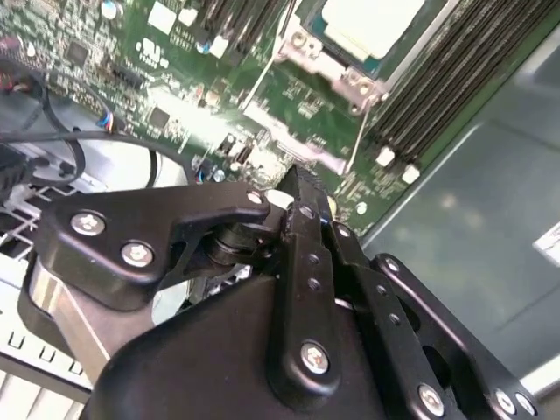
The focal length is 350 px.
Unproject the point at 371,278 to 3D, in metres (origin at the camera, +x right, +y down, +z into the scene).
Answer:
(0.027, 0.021, 0.102)

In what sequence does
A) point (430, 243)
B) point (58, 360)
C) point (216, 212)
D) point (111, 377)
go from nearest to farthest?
point (111, 377) → point (216, 212) → point (430, 243) → point (58, 360)

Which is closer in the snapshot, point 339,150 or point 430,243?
point 430,243

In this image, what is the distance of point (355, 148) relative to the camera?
0.744ft

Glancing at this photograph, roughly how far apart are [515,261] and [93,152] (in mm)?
263

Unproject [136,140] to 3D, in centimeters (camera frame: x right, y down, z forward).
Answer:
(-9.2, -4.3, 22.2)

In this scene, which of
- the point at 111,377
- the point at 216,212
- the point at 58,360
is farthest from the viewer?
the point at 58,360

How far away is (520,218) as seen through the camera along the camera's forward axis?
148 millimetres

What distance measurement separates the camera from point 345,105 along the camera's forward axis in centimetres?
21.5

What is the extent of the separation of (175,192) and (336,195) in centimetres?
16.0

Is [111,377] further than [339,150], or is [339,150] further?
[339,150]

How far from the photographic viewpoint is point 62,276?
6.8cm

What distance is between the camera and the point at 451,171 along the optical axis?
209mm

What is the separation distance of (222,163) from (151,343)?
0.605ft

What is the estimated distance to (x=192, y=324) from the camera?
0.067 m

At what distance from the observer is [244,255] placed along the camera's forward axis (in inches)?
4.55

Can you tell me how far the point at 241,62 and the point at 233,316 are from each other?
173mm

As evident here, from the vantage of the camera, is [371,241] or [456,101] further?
[371,241]

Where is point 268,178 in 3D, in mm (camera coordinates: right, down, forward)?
(-7, -20, 239)

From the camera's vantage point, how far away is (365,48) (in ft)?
0.633

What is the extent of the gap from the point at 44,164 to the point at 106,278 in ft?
0.787

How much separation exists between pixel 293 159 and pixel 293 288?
0.161 meters

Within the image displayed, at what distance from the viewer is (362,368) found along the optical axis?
7.7cm
